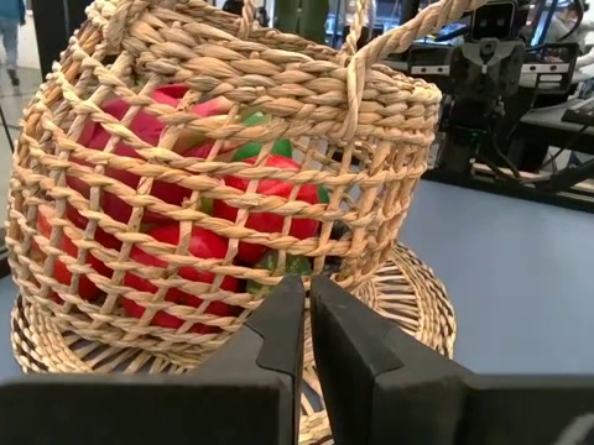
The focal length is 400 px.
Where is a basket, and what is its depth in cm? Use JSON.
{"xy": [151, 218], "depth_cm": 22.6}
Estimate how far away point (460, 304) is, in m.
0.39
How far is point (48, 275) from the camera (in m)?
0.27
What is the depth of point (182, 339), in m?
0.25
